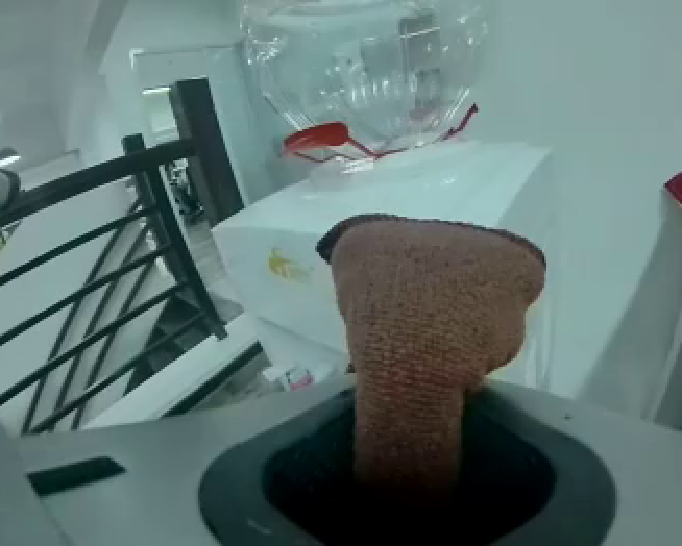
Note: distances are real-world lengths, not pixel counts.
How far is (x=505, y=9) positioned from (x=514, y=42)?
61 millimetres

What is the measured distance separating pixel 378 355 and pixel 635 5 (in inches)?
23.11

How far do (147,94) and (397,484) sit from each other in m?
4.253

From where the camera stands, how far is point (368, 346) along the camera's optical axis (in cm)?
7.9

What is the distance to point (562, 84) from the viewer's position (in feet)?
1.187

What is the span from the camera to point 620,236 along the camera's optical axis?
16.11 inches

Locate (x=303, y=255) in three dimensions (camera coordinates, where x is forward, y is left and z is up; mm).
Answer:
(230, 27, 12)

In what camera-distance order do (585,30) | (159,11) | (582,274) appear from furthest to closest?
(159,11) → (582,274) → (585,30)

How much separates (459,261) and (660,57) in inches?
21.31

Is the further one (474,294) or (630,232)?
(630,232)

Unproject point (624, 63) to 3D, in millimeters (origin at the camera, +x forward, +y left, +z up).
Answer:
(280, -413, 306)

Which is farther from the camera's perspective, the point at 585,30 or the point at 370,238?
the point at 585,30

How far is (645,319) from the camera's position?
437 millimetres

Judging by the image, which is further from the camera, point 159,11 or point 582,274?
point 159,11

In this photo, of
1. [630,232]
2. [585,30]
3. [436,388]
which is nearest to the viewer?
[436,388]

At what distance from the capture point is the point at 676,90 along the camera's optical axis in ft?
0.801

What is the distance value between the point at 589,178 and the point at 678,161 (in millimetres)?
154

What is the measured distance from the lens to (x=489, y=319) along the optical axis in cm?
7.6

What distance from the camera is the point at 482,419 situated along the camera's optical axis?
0.074m

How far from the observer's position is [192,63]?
326.1cm

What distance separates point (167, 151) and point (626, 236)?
1.568m

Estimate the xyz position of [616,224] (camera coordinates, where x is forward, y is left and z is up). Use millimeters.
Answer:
(406, -468, 70)

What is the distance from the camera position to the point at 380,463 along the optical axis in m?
0.079
